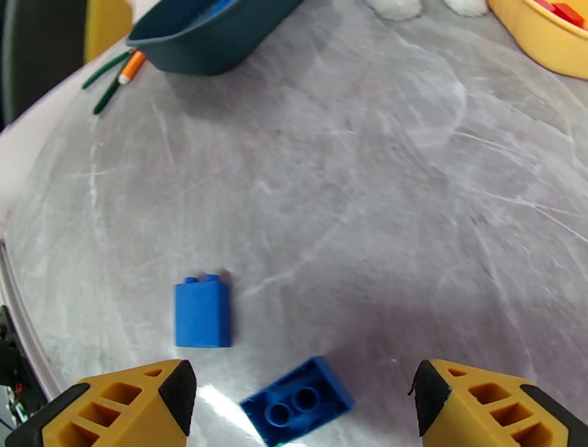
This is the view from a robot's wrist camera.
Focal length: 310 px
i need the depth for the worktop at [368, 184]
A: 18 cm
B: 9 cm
A
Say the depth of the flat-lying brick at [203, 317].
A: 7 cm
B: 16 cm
B
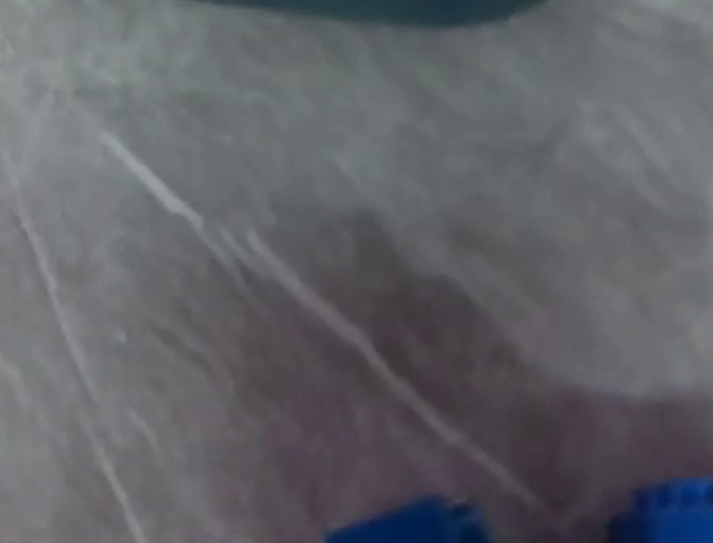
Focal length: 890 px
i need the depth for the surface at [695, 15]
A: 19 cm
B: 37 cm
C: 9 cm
A
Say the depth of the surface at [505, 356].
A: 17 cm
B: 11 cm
A
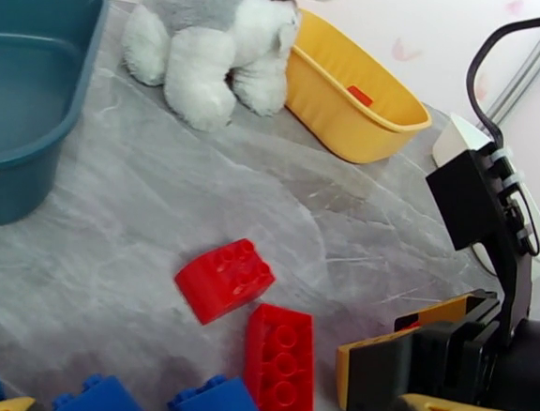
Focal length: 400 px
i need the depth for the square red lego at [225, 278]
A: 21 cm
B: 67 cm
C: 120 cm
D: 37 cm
A
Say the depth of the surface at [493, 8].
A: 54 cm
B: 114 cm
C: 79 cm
A
